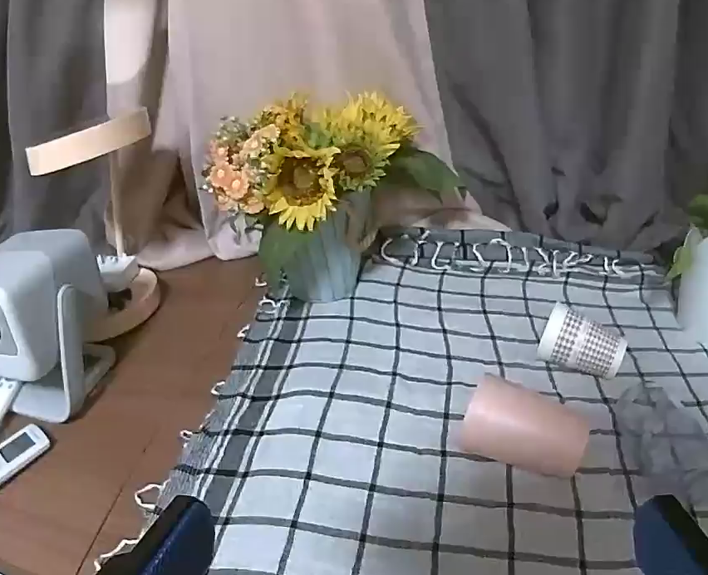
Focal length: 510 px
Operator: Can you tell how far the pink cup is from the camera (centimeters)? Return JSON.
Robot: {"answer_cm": 39.9}
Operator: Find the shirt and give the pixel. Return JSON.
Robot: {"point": null}
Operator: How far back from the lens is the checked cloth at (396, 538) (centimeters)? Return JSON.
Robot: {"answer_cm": 36.9}
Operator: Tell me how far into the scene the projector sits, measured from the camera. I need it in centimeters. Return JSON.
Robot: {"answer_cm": 44.0}
